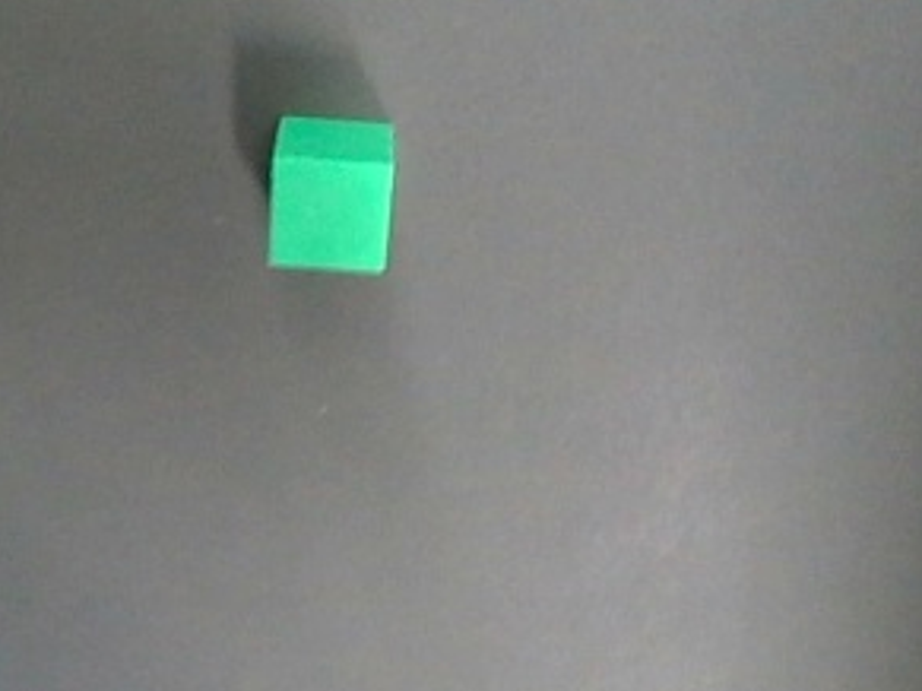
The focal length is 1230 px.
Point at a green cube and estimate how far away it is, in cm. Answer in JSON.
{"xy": [334, 163], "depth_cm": 36.0}
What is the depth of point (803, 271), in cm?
41.4
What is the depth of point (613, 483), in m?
0.463
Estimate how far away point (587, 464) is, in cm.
45.9
